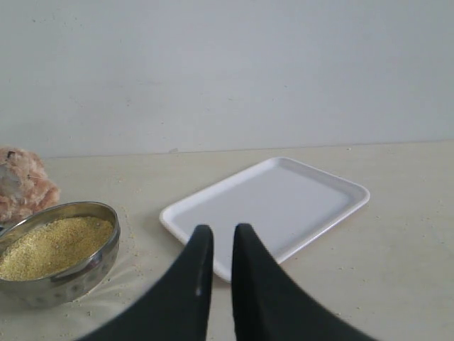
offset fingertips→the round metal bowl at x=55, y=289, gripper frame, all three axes 163 mm to the left, 171 mm down, 178 mm forward
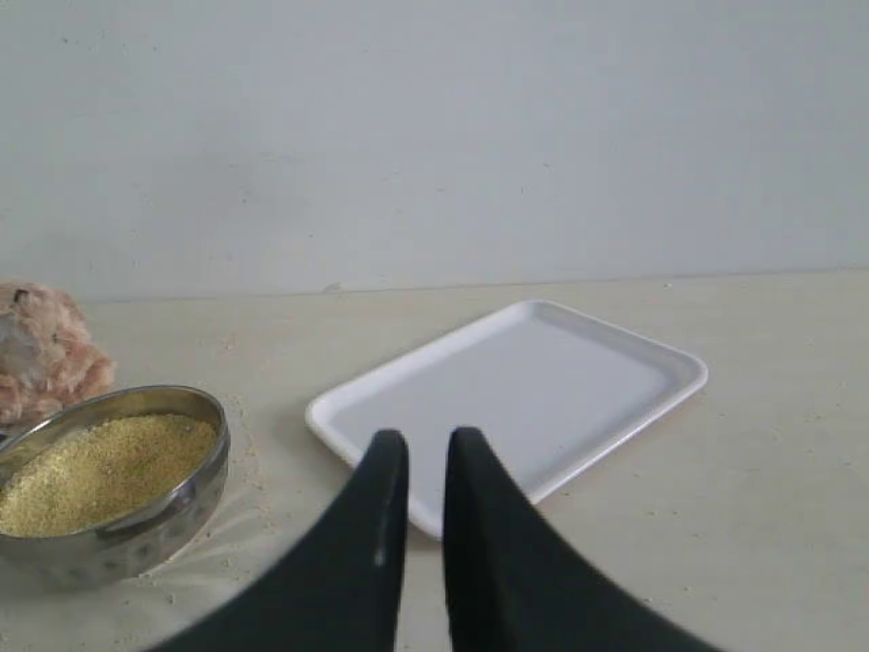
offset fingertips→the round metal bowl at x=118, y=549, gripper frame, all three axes 157 mm to the left, 170 mm down, 179 mm forward
